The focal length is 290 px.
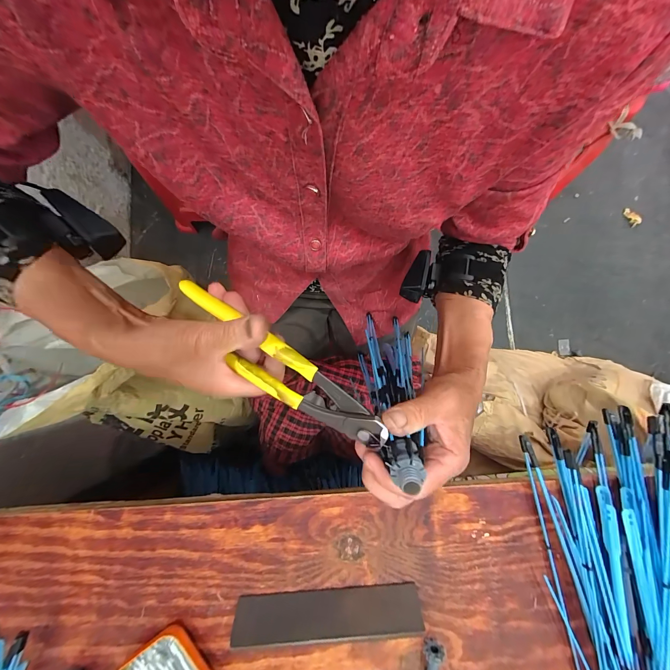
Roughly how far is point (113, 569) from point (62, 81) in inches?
16.87

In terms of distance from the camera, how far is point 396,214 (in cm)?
25.5

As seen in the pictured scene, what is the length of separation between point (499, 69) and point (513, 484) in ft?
1.233

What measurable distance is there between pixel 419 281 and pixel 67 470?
1.054m

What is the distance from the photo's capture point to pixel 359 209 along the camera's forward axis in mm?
250

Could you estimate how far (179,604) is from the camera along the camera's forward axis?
1.015 ft

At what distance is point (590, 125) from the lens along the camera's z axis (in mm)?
194

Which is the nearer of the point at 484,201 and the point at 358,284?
the point at 484,201

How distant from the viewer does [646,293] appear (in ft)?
3.838

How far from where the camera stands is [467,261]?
0.333 meters

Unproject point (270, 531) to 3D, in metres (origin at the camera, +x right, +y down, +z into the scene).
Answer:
(-0.071, 0.217, 0.315)

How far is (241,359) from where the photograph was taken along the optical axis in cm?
24.3

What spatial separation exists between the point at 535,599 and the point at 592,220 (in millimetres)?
1510

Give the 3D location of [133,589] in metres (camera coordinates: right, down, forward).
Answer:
(-0.220, 0.278, 0.311)

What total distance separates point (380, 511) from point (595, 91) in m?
0.382

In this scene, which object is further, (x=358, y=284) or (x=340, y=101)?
(x=358, y=284)

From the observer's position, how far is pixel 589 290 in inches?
46.74

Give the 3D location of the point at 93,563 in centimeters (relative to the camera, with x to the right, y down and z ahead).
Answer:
(-26.3, 25.0, 31.2)

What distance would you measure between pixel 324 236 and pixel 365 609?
0.397 metres

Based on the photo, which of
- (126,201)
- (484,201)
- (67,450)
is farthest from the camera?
(126,201)

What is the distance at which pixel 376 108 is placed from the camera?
0.165m

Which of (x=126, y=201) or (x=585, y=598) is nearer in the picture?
(x=585, y=598)

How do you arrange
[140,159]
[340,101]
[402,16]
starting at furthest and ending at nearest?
[140,159] → [340,101] → [402,16]
